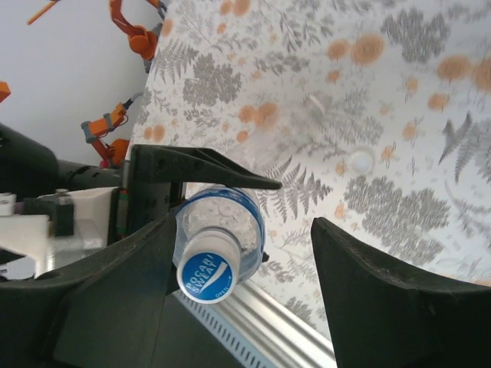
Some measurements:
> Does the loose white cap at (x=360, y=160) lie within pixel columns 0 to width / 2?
No.
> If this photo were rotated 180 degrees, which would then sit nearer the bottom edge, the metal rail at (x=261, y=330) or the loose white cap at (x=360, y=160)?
The loose white cap.
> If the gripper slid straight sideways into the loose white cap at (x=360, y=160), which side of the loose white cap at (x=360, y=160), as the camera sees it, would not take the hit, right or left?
Right.
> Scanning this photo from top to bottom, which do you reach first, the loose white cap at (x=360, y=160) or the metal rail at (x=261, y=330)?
The loose white cap.
